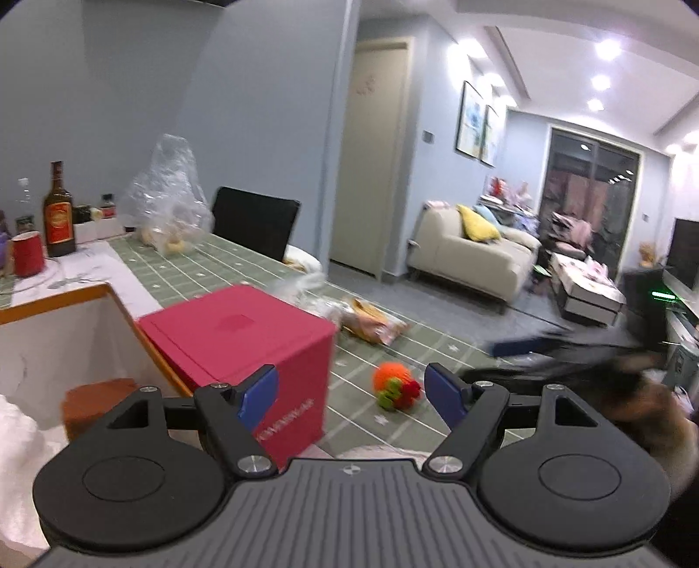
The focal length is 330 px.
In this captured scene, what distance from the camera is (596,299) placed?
2.20 meters

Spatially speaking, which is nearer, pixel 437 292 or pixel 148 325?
pixel 148 325

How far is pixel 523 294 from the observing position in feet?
9.59

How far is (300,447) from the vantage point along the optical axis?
10.01 inches

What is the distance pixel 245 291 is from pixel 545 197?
538.4cm

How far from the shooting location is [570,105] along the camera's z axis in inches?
133.23

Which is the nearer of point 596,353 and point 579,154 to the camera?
point 596,353

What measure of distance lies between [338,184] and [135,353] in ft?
9.26

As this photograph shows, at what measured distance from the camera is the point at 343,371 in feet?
1.24

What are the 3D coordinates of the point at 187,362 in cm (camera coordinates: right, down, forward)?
(-9.8, 4.1, 17.4)

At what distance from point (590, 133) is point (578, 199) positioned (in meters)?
1.12

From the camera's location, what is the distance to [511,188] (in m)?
4.49

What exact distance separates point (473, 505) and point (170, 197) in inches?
31.24

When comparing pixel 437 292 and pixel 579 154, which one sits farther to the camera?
pixel 579 154

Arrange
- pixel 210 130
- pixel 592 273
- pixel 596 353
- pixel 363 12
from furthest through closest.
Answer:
pixel 592 273, pixel 363 12, pixel 210 130, pixel 596 353

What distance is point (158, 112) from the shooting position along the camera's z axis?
810mm

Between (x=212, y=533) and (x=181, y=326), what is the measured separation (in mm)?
194

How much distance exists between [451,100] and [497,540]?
3.27 metres

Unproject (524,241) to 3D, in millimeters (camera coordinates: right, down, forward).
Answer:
(1892, -572, 3225)

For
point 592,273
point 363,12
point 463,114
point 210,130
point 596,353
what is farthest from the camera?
point 463,114

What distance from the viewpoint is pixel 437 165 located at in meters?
2.76

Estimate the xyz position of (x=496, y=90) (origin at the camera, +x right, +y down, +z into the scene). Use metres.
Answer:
(1.958, -2.752, 3.497)

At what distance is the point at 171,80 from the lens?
0.79 metres
